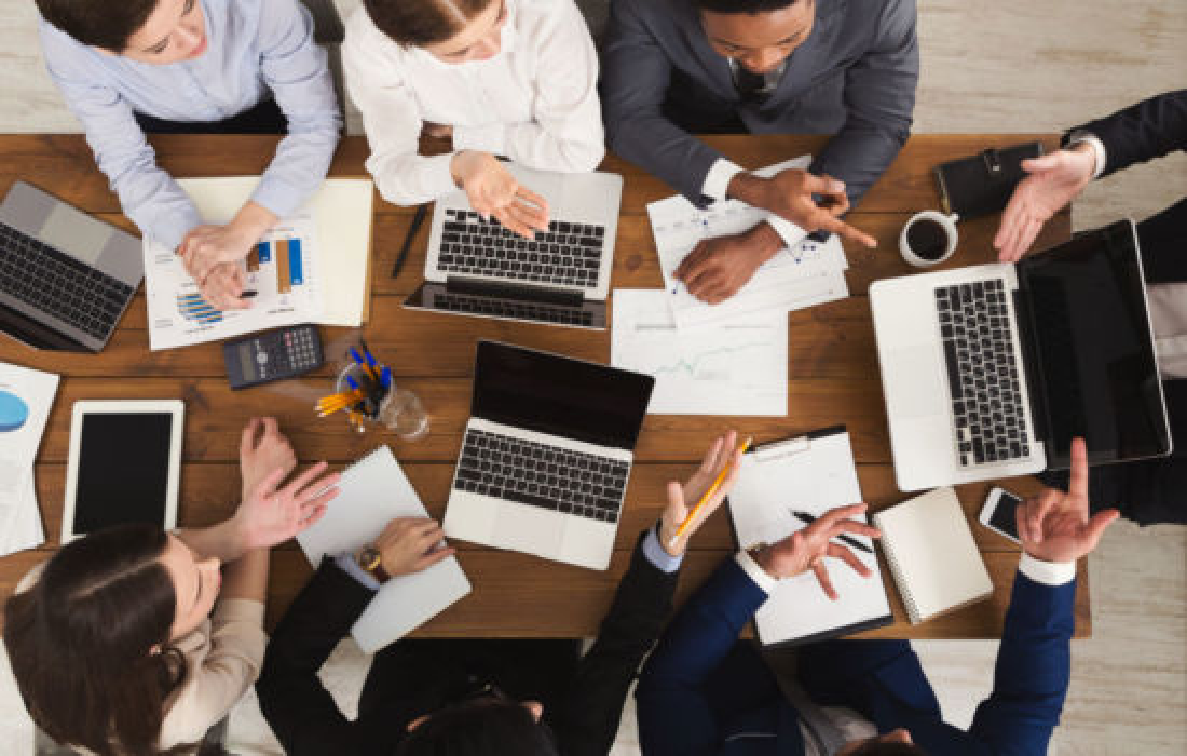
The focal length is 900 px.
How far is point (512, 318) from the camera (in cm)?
145.5
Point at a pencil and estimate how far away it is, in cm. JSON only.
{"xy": [706, 495], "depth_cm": 131.6}
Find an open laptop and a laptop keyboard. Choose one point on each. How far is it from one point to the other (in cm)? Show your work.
Open laptop: pixel (1021, 363), depth ~ 136.7 cm
Laptop keyboard: pixel (983, 374), depth ~ 137.1 cm
Offset across the image ~ 6.0 cm
Depth offset = 137.1 - 136.7 = 0.4 cm
Total distance = sqrt(offset across the image**2 + depth offset**2) = sqrt(6.0**2 + 0.4**2) = 6.0 cm
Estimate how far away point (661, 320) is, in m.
1.447
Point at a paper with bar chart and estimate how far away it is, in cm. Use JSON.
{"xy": [264, 275], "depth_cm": 147.4}
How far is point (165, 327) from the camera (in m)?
1.458
